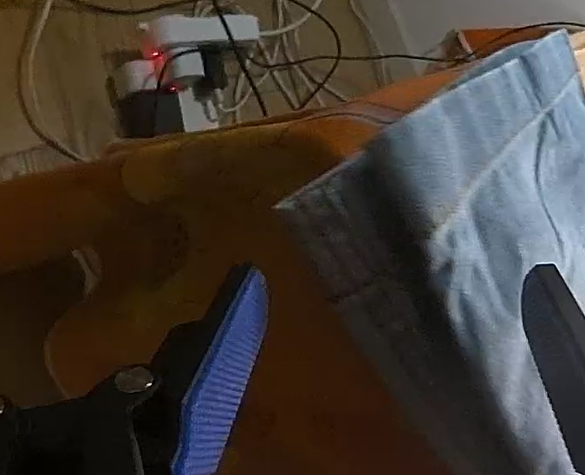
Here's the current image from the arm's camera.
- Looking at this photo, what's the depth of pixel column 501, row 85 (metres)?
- 0.189 m
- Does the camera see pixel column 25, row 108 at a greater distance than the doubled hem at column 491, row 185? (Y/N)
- Y
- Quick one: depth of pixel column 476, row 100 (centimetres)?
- 17.0 cm
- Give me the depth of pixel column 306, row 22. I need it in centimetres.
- 65.9 cm
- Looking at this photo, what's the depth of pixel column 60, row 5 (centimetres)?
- 43.7 cm
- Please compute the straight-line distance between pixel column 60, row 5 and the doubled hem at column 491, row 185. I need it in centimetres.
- 44.2 cm
